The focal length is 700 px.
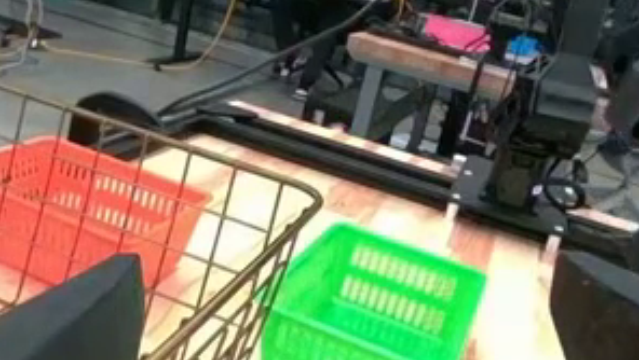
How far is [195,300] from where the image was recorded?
47.4cm

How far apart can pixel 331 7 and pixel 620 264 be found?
289.1cm

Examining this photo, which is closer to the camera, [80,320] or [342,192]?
[80,320]

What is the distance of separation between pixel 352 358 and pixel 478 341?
0.17m

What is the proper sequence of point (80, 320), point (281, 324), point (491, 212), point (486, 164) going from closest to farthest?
point (80, 320) → point (281, 324) → point (491, 212) → point (486, 164)

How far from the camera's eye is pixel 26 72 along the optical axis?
3.14 meters

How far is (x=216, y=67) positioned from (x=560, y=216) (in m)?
3.29

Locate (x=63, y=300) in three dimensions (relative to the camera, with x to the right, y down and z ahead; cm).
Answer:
(-3.2, 1.5, 8.5)

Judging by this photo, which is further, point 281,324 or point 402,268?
point 402,268

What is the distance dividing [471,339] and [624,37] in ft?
0.85

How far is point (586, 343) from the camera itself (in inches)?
3.86

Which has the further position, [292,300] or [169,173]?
[169,173]

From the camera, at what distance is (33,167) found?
498mm

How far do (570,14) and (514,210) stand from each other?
0.684 ft

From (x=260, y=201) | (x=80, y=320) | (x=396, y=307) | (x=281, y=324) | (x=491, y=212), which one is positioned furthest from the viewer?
(x=491, y=212)

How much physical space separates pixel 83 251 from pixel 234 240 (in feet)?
0.51

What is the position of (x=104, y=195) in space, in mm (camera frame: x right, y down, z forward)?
(-156, 11, 503)

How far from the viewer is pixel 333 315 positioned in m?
0.50

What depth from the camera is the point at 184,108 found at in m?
0.84

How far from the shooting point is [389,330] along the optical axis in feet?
1.60

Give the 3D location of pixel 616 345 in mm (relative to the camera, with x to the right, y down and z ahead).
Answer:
(38, 21, 91)

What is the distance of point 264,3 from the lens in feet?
12.60

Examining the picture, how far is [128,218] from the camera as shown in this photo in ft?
1.56
